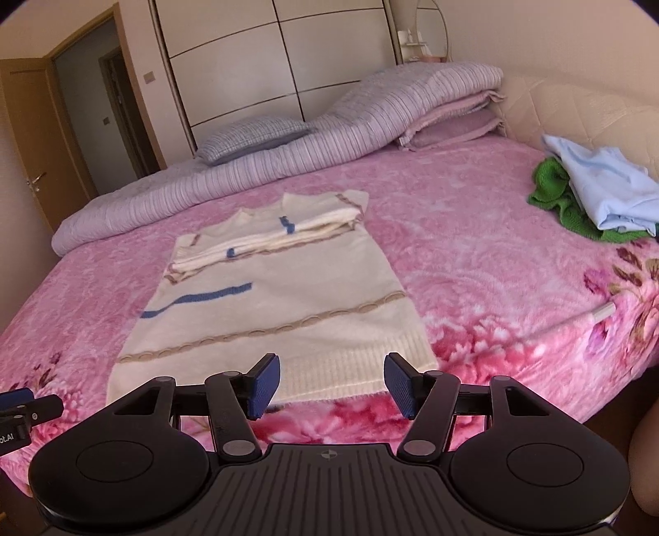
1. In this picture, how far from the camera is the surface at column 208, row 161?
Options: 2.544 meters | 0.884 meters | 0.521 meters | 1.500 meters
0.884 meters
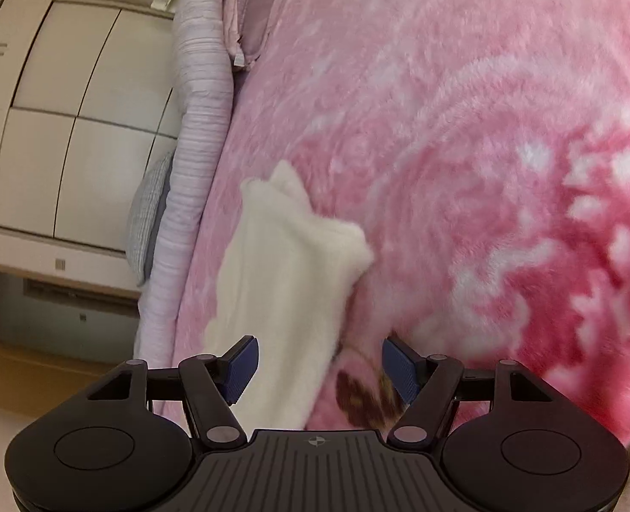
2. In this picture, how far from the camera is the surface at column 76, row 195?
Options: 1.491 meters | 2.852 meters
1.491 meters
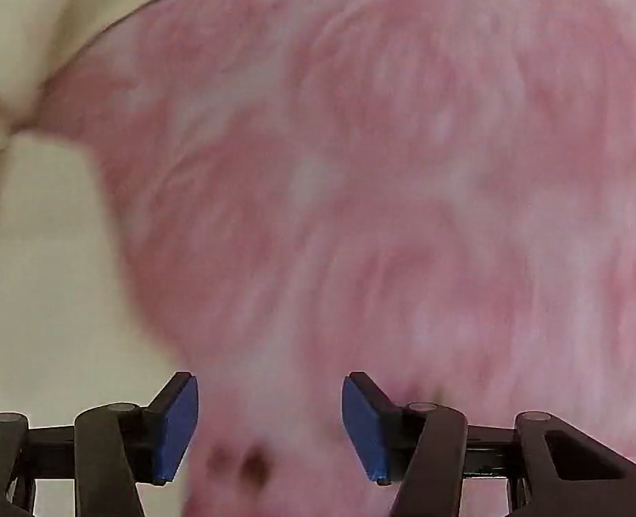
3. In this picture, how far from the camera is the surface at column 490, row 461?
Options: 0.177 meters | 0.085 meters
0.085 meters
